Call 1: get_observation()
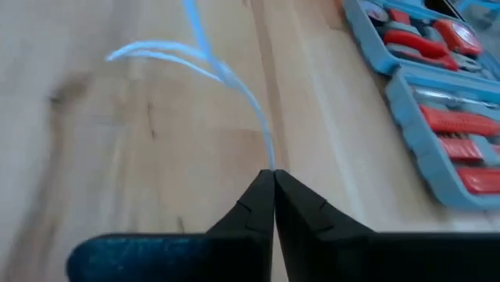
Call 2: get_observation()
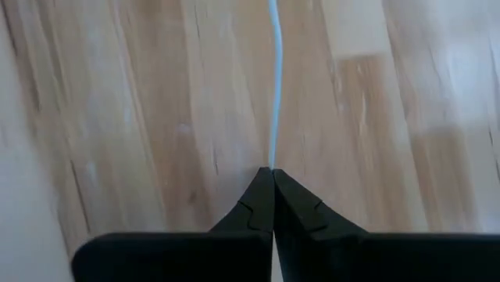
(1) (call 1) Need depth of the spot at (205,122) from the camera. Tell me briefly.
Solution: Approximately 15.4cm.
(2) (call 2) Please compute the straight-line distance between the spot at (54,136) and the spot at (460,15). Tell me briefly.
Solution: Around 19.9cm, point to point.
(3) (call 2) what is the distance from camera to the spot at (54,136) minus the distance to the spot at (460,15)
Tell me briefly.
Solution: Around -4.1cm, I think.
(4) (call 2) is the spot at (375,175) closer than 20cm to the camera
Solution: Yes.
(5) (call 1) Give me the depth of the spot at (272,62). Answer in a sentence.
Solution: Its depth is about 20.3cm.
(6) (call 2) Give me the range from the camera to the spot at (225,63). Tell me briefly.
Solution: Close to 11.0cm.
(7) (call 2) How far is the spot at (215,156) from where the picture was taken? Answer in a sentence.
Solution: That's 10.8cm.
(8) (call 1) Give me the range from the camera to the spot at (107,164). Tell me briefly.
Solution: 12.4cm.
